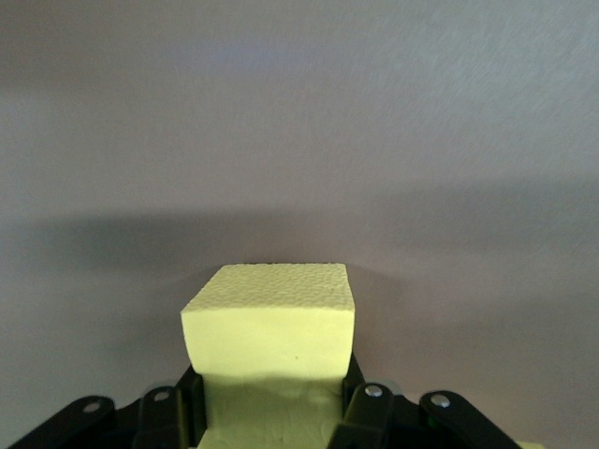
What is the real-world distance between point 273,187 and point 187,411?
10.1cm

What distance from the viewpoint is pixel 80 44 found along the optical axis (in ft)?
0.56

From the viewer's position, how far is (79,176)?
0.608ft

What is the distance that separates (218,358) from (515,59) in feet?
0.56

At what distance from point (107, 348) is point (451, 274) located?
0.631 ft

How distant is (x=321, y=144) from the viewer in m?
0.17

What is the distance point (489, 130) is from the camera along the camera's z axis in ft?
0.53

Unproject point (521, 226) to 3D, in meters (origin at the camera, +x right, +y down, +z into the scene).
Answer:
(0.103, 0.000, 0.169)

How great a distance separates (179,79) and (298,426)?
15.7 centimetres

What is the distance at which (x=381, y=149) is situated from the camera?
16.8 centimetres

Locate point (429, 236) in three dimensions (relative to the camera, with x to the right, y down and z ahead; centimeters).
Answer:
(6.1, 0.5, 17.4)

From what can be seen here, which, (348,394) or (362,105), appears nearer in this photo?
(348,394)

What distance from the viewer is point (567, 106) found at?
156mm

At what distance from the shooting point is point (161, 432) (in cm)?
8.9

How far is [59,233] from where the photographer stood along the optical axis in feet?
0.63

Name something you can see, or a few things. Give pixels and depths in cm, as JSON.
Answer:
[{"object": "yellow block", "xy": [272, 327], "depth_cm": 11.7}]

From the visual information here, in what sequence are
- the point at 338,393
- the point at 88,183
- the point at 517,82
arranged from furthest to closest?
the point at 88,183 → the point at 517,82 → the point at 338,393

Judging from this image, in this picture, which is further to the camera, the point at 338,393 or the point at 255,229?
the point at 255,229
